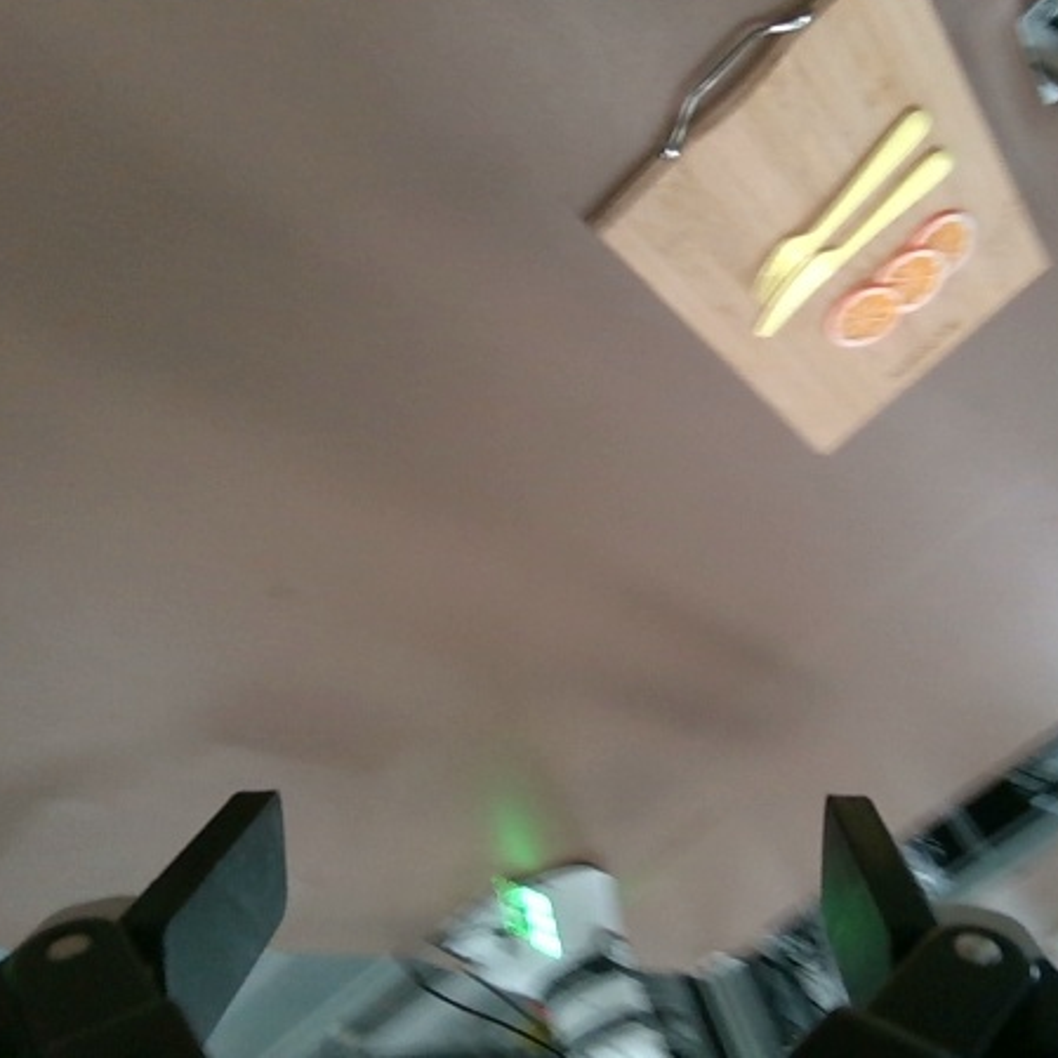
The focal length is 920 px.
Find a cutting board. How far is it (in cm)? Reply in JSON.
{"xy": [693, 222], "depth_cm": 59.0}
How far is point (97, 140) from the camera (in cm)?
44.8
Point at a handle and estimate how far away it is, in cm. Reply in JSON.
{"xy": [762, 31], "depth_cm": 53.3}
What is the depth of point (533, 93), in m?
0.512
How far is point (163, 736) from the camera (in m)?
0.751
